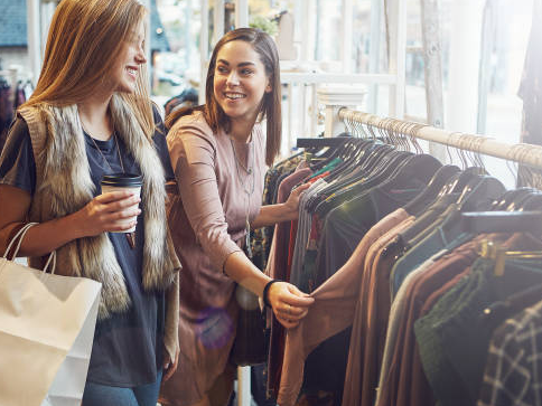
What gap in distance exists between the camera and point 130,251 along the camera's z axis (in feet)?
5.10

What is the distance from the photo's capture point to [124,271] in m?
1.52

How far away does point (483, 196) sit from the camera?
4.32 ft

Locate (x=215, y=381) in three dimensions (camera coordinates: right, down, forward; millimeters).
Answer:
(-166, 538, 2011)

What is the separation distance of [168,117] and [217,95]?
0.19 meters

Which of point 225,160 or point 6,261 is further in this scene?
point 225,160

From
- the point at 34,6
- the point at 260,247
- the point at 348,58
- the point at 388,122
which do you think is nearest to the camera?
the point at 388,122

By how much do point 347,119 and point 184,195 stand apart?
0.68 meters

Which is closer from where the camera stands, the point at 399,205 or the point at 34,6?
the point at 399,205

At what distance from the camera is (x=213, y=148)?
1.86 m

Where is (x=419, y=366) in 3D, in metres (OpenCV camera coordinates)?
(0.25, 0.28, 1.15)

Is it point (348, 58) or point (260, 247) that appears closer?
point (260, 247)

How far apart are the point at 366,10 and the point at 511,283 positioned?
202 inches

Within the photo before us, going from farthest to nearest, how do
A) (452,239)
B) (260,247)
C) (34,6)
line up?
(34,6) → (260,247) → (452,239)

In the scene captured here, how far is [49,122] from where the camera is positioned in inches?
55.0

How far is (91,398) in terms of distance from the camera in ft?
4.72

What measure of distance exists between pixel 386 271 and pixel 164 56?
1022 centimetres

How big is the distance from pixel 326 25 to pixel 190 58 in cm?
401

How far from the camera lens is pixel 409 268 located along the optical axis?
1.26 m

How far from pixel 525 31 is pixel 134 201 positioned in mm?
2700

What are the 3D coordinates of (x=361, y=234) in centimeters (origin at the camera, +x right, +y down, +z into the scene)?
(21, 7, 157)

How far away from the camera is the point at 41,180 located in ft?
4.63

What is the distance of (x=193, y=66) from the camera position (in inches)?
431
